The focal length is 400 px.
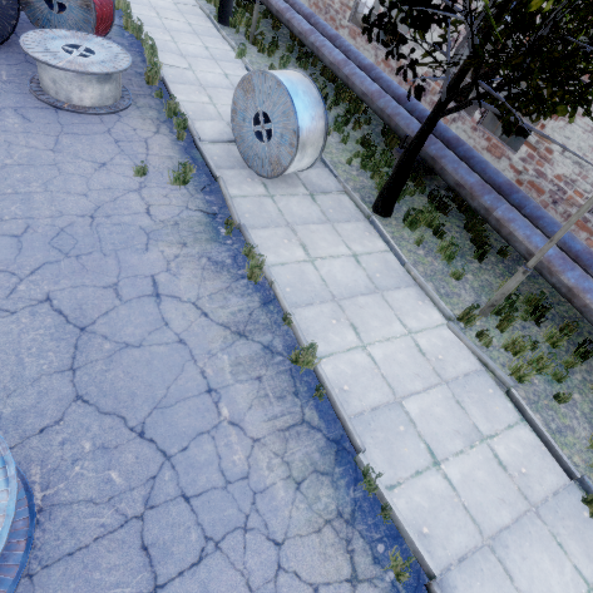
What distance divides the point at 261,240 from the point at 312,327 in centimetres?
212

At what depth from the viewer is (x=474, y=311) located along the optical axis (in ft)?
26.0

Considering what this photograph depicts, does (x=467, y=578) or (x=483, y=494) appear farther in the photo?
(x=483, y=494)

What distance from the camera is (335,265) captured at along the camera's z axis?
25.2 ft

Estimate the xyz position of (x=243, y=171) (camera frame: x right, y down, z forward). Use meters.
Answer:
(-1.16, -2.80, 8.96)

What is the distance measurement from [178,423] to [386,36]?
16.9 m

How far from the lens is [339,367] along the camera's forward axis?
6.08 m

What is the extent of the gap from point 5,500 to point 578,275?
29.4ft

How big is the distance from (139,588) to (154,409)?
70.2 inches

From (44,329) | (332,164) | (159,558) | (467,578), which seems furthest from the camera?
(332,164)

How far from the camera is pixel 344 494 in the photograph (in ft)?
15.9

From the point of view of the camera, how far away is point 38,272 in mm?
5736

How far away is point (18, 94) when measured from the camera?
8491 millimetres

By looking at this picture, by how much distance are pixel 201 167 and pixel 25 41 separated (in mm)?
4222

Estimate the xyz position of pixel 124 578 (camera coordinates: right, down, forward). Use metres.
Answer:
(-1.60, 2.63, 3.78)

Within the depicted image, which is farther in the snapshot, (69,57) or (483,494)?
(69,57)

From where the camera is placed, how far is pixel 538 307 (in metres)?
8.13

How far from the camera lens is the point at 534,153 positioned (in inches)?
429

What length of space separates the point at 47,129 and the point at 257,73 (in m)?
4.29

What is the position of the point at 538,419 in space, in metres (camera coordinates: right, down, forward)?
(3.97, 2.01, 6.50)

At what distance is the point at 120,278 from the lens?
6.06m

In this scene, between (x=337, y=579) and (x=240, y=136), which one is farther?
(x=240, y=136)

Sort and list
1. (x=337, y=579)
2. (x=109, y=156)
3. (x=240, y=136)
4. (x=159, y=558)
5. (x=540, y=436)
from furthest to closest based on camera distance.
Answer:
(x=240, y=136) → (x=109, y=156) → (x=540, y=436) → (x=337, y=579) → (x=159, y=558)
